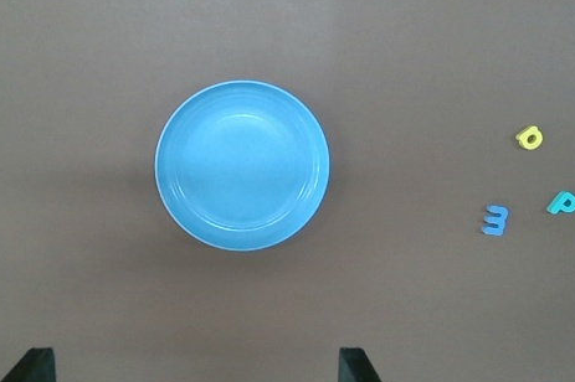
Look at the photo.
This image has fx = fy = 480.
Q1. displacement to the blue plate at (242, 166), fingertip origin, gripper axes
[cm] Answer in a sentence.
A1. Move 2.6 cm right, 3.9 cm up and 40.2 cm forward.

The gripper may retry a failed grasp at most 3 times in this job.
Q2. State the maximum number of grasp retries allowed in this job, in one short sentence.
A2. The gripper may retry a failed grasp at most 3 times.

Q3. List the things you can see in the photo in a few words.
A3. plate, three small letter-shaped pieces, gripper fingers

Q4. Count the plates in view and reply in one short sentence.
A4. There is one plate in view.

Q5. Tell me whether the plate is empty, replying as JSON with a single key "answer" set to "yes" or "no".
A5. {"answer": "yes"}

